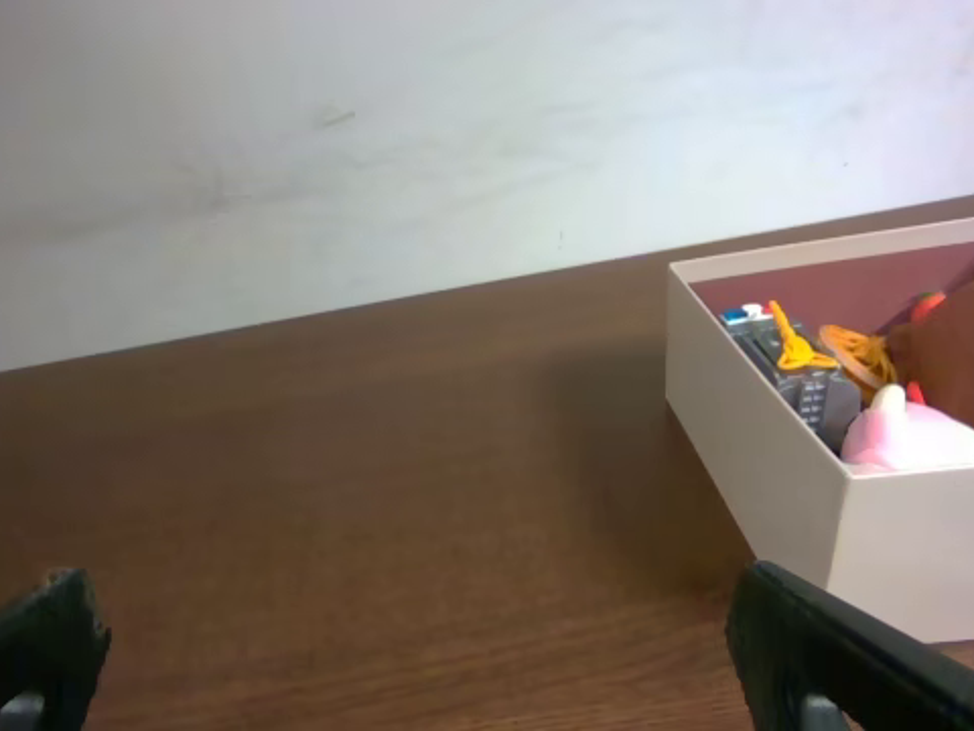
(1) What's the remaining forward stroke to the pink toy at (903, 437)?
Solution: 6.6 inches
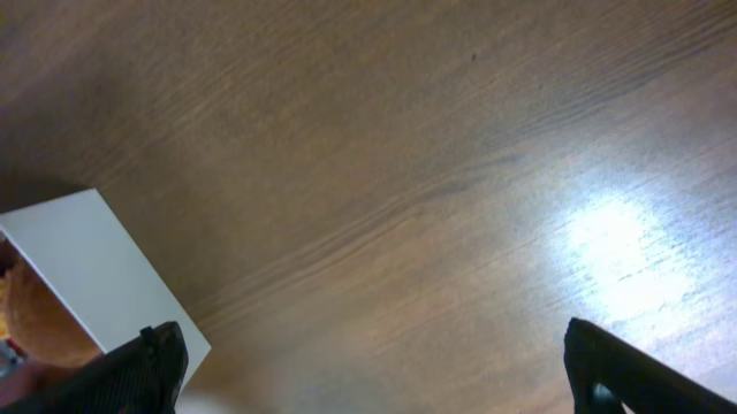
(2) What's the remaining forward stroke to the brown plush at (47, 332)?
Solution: 6.2 inches
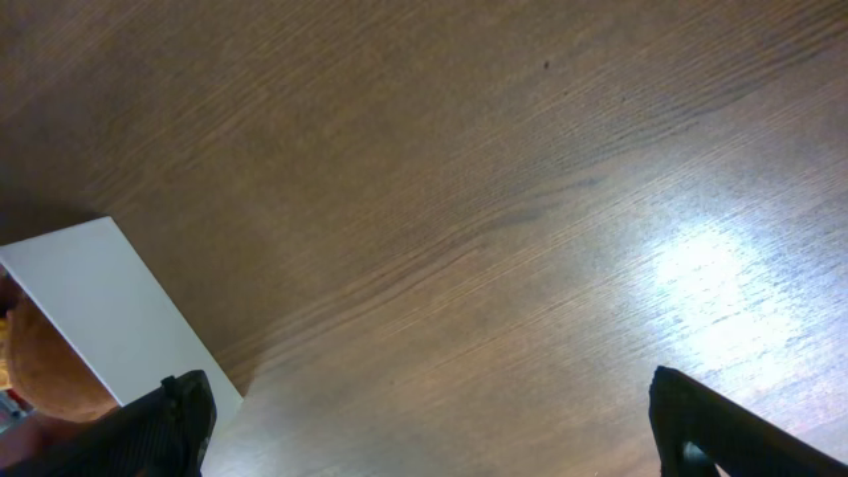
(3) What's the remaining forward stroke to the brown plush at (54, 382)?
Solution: 6.3 inches
